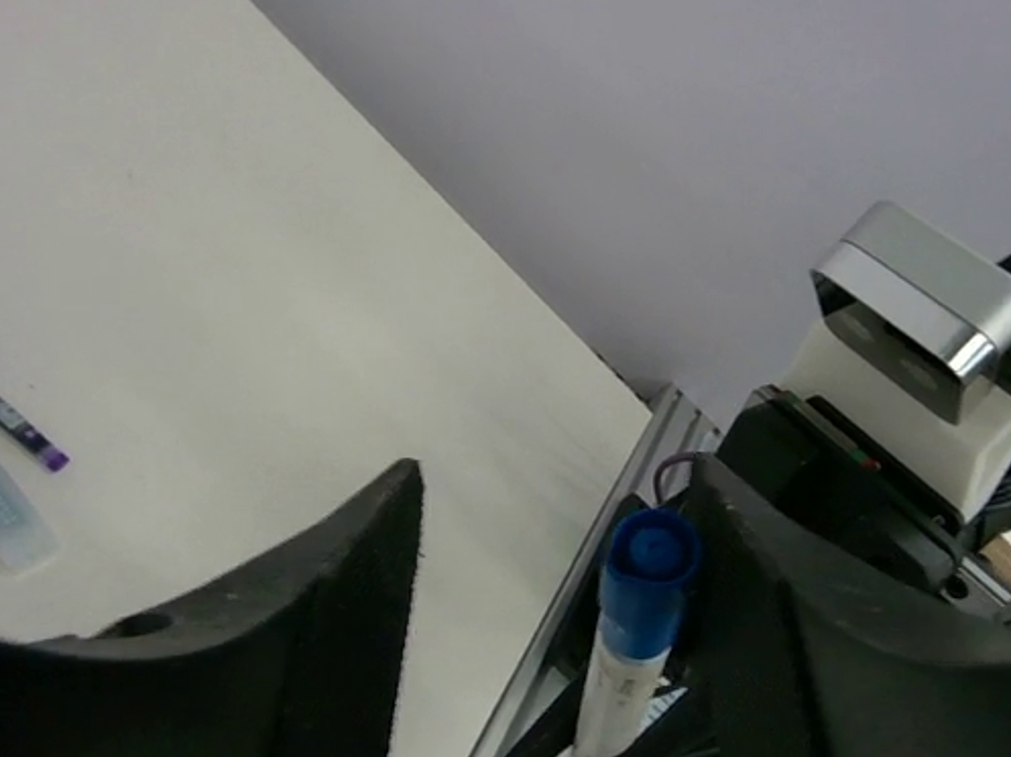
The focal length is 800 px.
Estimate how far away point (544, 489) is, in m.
0.641
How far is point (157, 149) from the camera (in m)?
0.579
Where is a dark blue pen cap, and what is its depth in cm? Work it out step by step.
Position in the image: (653, 558)
Opposite edges: (604, 570), (683, 595)
Size in pixels = √((683 − 604)² + (595 − 570)²) = 83 px
Actual size ≈ 1.4 cm
Distance = focal length × actual size ÷ size in pixels = 800 × 1.4 ÷ 83 = 13.5 cm
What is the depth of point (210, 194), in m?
0.589
